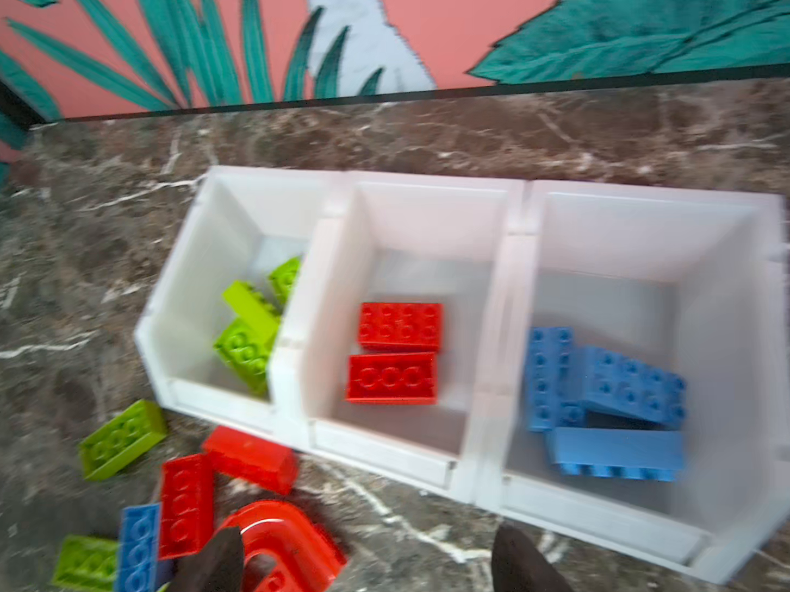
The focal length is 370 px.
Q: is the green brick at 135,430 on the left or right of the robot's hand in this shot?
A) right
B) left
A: B)
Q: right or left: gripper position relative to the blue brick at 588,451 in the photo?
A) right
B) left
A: B)
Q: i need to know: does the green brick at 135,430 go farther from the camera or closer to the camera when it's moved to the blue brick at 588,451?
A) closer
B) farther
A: A)
